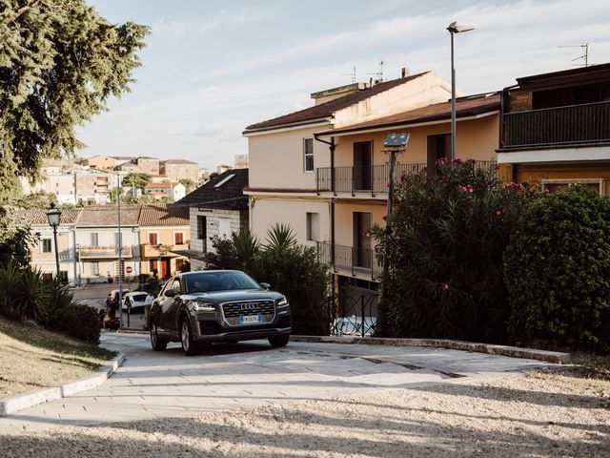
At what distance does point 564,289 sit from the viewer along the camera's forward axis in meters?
9.97

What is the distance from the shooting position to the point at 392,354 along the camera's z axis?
1054 cm

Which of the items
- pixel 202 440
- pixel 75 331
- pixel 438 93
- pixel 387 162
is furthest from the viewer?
pixel 438 93

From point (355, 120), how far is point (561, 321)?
22242 millimetres

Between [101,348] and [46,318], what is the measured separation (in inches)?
94.0

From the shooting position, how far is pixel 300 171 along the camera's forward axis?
33.2 metres

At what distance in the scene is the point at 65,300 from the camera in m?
15.4

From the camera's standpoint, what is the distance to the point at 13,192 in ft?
66.5

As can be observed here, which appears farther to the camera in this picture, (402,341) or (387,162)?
(387,162)

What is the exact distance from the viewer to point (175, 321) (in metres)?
13.2

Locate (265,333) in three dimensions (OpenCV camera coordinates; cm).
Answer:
(-72, 190, 1239)

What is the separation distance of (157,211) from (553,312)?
2854 inches

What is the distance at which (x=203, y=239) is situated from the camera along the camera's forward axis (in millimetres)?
42906

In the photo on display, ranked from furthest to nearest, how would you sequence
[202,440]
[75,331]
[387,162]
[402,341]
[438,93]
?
[438,93], [387,162], [75,331], [402,341], [202,440]

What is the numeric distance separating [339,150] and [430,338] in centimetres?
1892

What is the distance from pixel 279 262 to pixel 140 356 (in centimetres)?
546

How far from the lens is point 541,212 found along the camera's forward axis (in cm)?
1057

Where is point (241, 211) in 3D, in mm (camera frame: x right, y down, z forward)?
(-3676, -1023, 39531)

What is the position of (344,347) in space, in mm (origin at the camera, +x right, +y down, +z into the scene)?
(746, 2239, 12859)

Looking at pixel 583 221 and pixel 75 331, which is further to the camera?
pixel 75 331

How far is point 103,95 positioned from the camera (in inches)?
773

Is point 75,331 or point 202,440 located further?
point 75,331

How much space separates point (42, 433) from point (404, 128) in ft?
71.4
